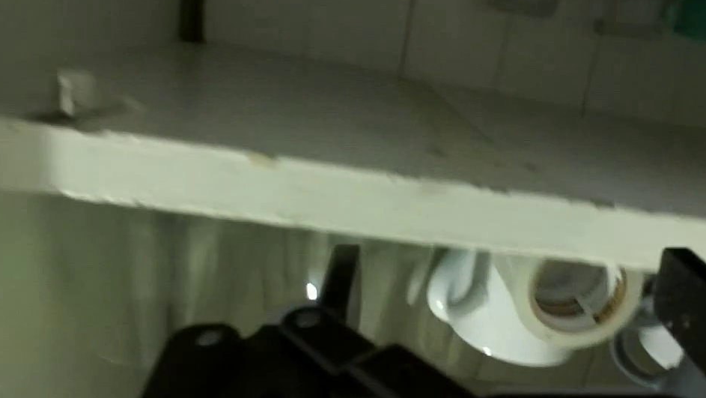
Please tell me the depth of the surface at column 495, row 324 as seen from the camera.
30.2 centimetres.

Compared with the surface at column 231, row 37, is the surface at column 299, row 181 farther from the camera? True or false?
False.

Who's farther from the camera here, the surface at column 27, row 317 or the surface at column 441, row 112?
The surface at column 441, row 112.

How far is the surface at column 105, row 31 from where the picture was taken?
29.4 centimetres.

